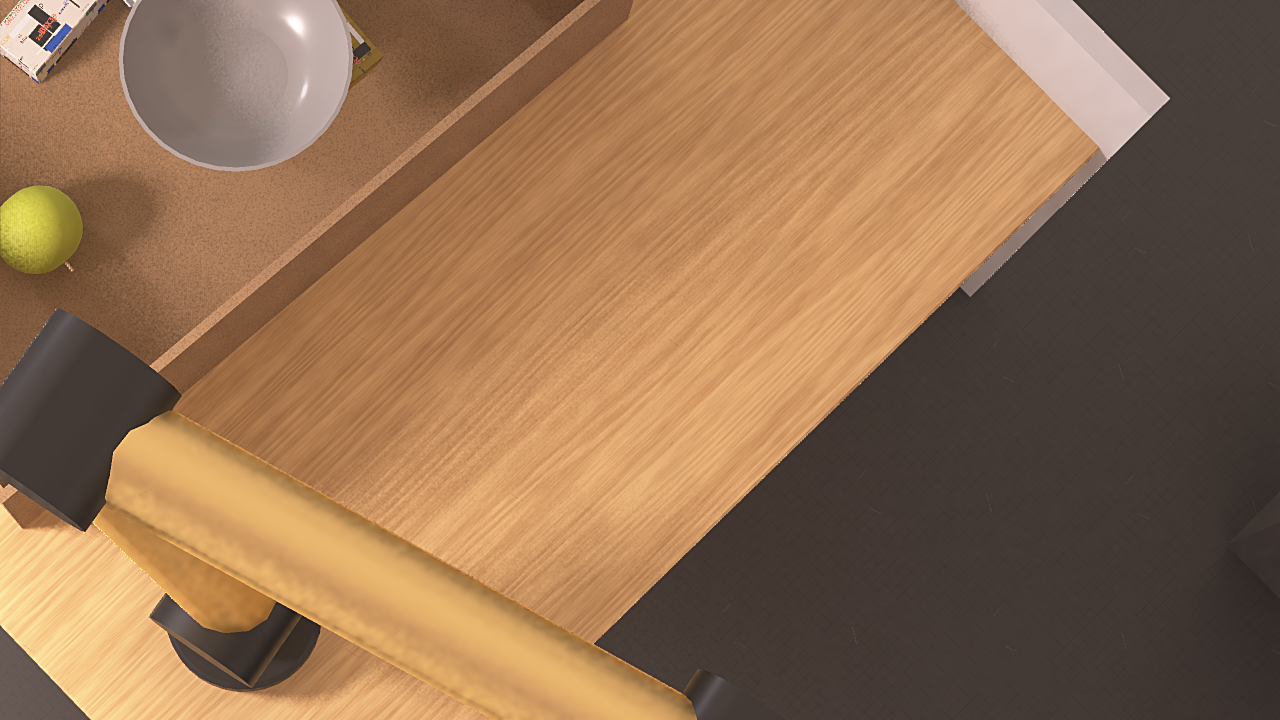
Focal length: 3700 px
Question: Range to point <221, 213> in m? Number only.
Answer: 2.79

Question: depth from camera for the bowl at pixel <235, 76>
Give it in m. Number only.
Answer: 2.69

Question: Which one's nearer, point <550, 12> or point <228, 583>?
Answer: point <228, 583>

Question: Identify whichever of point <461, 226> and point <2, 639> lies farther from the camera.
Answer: point <2, 639>

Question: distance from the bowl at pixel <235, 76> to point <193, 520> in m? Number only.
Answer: 0.66

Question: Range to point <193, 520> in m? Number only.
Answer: 2.10

